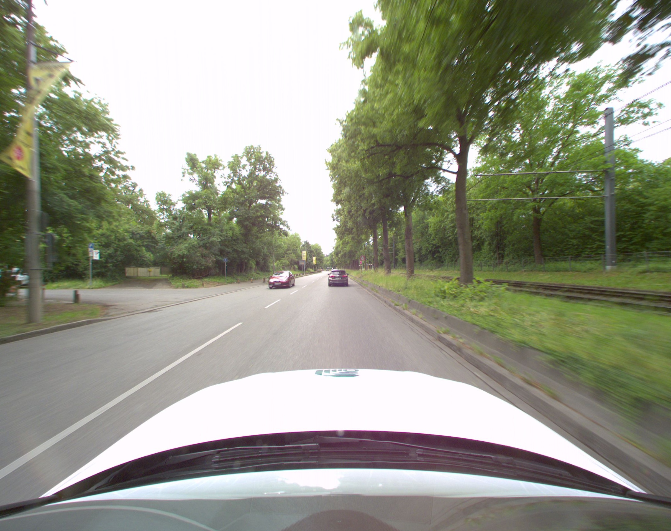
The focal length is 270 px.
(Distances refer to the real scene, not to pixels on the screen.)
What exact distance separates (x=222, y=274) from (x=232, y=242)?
4012 mm

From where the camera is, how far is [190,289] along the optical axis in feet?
77.0

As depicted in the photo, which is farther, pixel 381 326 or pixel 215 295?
pixel 215 295

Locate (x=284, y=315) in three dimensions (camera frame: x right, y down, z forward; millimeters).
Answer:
(-1706, 1632, 8853)

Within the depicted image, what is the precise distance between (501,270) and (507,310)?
90.7 feet

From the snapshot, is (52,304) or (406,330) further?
(52,304)

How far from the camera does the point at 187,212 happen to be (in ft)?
116

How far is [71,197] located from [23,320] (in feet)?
17.6

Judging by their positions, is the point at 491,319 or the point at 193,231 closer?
the point at 491,319

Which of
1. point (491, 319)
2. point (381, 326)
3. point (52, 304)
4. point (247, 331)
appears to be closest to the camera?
point (491, 319)

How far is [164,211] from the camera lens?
32.9 m

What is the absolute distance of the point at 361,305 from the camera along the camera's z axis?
11.1m

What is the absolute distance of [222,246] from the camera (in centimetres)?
3237

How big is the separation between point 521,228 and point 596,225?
7.82 meters

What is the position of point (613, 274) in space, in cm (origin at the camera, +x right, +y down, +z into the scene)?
(1741, 58, 1696)

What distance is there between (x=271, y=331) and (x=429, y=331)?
149 inches

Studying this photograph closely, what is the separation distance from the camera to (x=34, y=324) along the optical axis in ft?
25.0

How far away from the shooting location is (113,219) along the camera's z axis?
13324mm

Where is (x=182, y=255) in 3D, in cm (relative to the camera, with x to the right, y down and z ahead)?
(-1489, -92, 2603)

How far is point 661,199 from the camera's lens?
1572 cm

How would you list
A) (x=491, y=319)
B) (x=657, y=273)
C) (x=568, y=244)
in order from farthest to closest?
(x=568, y=244), (x=657, y=273), (x=491, y=319)

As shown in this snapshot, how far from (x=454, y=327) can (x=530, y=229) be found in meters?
28.2

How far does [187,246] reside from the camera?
26.6 m
